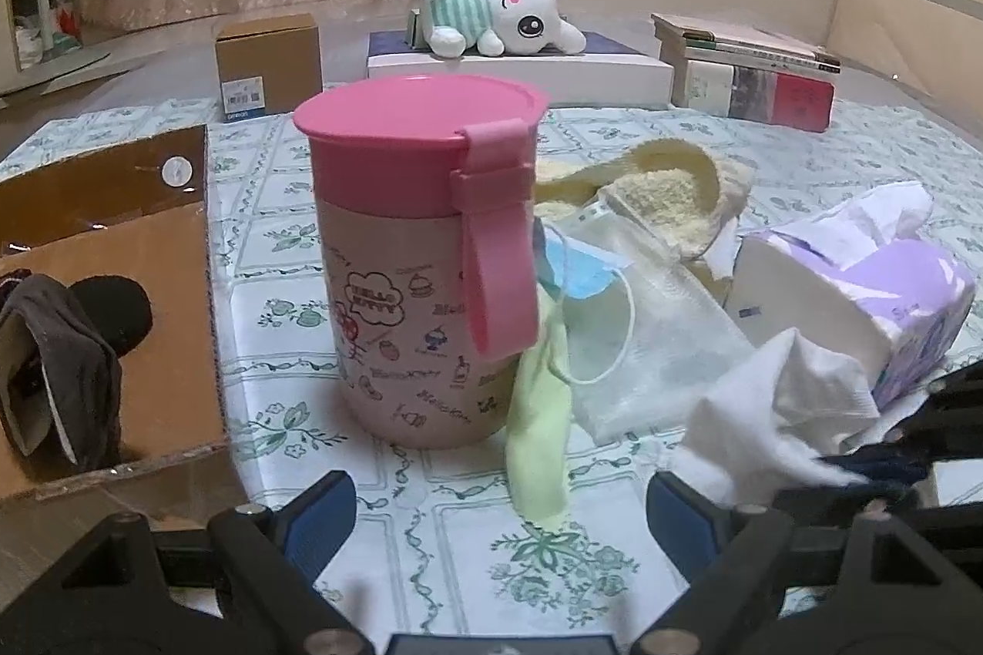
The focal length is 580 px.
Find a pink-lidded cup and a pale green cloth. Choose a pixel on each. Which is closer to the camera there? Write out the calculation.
Pink-lidded cup: pixel (422, 163), depth ≈ 16.3 cm
Pale green cloth: pixel (538, 424), depth ≈ 22.5 cm
Compare the depths: 16.3 < 22.5
Answer: pink-lidded cup
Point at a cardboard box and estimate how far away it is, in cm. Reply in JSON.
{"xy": [268, 59], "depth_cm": 55.6}
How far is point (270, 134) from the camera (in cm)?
53.6
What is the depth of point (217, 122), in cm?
57.4
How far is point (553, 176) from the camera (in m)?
0.375
